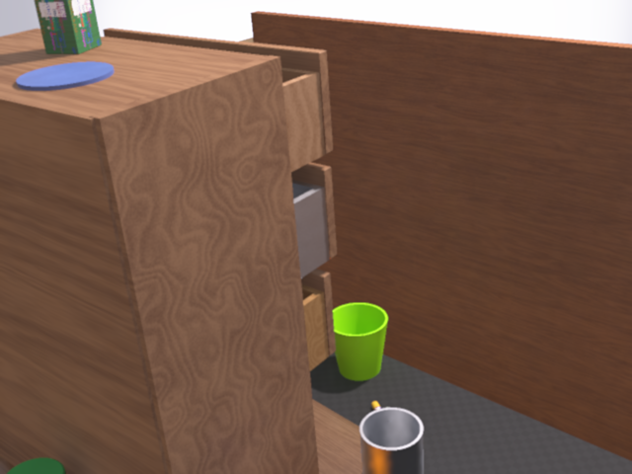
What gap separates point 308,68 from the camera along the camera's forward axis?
807 mm

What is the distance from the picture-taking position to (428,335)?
139.7 cm

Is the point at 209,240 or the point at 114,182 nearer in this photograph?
the point at 114,182

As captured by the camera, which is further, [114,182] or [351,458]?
[351,458]

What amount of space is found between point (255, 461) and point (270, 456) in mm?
25

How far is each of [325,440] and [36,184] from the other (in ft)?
1.741

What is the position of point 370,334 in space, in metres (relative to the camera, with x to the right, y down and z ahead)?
(0.077, 0.137, 1.075)

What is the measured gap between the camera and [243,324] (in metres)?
0.763

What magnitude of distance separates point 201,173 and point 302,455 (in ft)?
1.312

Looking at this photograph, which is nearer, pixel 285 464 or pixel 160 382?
pixel 160 382

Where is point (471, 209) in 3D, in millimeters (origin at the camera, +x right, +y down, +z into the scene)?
(249, -43, 1223)

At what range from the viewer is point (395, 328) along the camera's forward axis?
144.9cm

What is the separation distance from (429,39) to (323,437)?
0.605 metres

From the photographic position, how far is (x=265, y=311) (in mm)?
785

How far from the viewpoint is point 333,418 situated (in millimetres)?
1051

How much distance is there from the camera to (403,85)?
1.221 metres

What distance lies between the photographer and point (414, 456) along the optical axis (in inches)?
33.42
